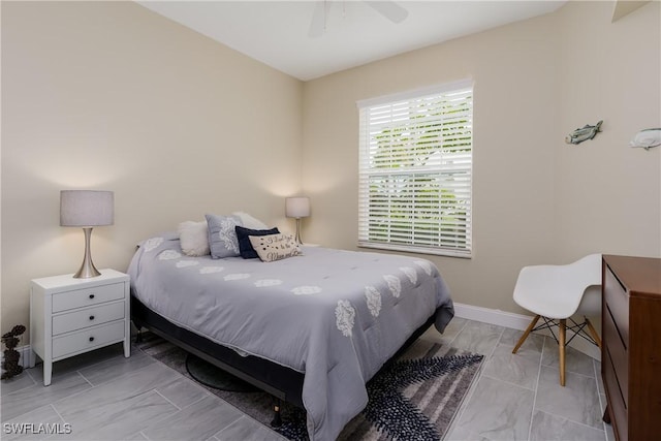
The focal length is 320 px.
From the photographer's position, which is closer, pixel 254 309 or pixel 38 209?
pixel 254 309

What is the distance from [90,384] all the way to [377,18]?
3.60 meters

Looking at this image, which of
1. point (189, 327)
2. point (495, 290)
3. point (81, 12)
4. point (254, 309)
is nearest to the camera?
point (254, 309)

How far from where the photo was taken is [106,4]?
2.59 metres

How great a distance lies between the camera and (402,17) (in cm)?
229

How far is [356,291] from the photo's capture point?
69.6 inches

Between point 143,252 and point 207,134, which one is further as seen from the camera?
point 207,134

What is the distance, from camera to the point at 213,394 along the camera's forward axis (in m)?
1.98

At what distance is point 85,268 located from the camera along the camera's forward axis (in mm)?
2316

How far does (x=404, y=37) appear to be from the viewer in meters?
3.28

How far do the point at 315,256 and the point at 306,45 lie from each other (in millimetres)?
2307

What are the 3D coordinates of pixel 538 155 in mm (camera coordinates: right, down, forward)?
(1866, -583, 2883)

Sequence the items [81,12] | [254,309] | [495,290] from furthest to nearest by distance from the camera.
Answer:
[495,290], [81,12], [254,309]

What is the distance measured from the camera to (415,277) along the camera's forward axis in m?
2.34

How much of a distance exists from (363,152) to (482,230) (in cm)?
166

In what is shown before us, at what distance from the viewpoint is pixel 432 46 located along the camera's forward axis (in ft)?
11.2

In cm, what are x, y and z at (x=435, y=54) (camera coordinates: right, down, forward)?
(110, -175, 339)

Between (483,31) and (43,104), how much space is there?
3.78 m

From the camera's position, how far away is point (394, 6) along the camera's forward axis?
2.19m

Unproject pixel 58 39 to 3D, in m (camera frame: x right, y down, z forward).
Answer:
(-2.00, -1.33, 2.36)

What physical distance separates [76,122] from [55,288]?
1.28 m

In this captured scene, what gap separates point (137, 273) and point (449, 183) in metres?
3.01

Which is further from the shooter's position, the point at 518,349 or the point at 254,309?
the point at 518,349
